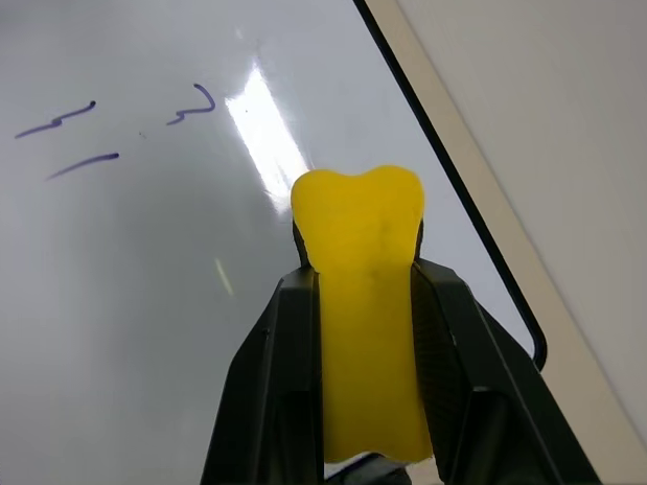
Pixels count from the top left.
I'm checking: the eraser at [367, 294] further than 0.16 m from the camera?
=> No.
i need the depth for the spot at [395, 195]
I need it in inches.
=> 3.9 in.
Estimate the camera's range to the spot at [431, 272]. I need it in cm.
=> 8.6 cm.
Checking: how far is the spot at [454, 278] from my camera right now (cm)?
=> 8.2 cm.
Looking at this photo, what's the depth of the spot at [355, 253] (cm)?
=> 9.4 cm.
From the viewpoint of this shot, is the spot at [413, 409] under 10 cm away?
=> Yes.
